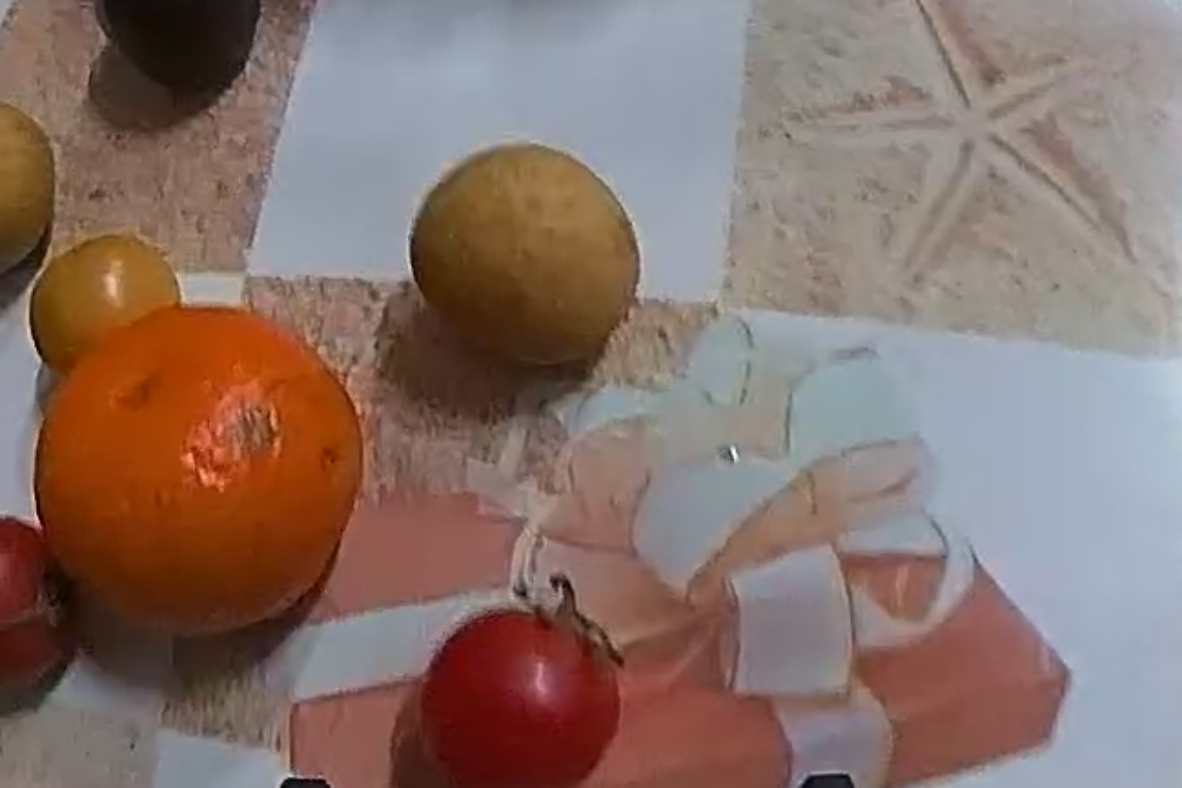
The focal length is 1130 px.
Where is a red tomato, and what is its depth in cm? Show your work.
Pixel: (516, 701)
Edge pixels: (421, 750), (620, 665)
Span in pixels = √((620 − 421)² + (750 − 665)²) = 216 px
True span ≈ 2.4 cm
Distance from the camera = focal length × true span / span in pixels = 1130 × 2.4 / 216 = 12.6 cm
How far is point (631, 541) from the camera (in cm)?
13.5
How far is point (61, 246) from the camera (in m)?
0.159
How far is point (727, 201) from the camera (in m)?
0.141
